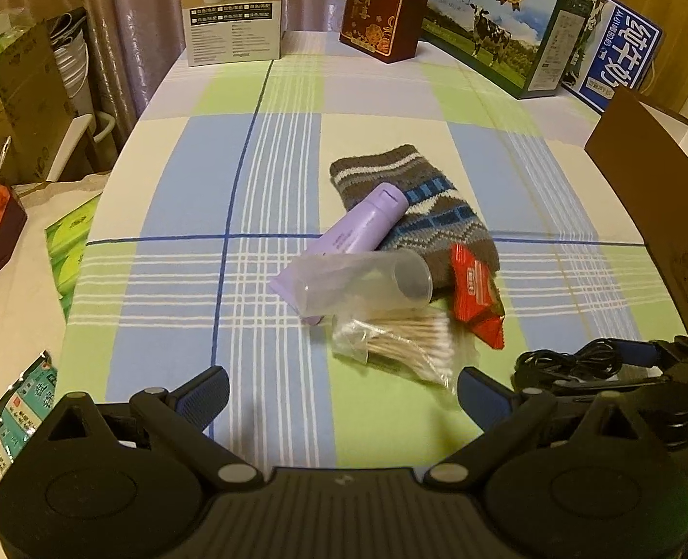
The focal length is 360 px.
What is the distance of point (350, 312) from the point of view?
20.4cm

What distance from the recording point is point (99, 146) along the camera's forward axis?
3.572 ft

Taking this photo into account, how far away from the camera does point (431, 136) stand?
36.3 cm

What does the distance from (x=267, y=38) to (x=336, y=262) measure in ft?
1.256

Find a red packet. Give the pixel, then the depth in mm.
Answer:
(476, 294), 213 mm

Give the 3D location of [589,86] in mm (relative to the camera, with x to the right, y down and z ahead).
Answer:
(450, -357, 481)

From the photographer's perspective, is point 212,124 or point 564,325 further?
point 212,124

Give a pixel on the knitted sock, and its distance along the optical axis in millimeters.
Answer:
(421, 207), 274 millimeters

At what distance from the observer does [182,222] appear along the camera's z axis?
26.9 centimetres

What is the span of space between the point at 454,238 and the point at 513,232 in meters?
0.085

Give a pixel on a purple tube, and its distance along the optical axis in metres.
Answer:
(353, 233), 0.244 metres

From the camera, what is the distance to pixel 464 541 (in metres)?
0.042

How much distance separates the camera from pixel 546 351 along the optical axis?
218 mm

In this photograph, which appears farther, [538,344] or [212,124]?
[212,124]

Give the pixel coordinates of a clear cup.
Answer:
[367, 285]

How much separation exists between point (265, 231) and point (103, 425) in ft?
0.713

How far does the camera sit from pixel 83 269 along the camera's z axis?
0.775 feet

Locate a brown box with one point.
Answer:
(667, 207)

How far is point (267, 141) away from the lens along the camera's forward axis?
33.0 centimetres

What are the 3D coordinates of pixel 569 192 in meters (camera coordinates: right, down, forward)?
(0.255, -0.100, 0.346)

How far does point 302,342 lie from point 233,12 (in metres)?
0.418

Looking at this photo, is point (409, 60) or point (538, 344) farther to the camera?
point (409, 60)
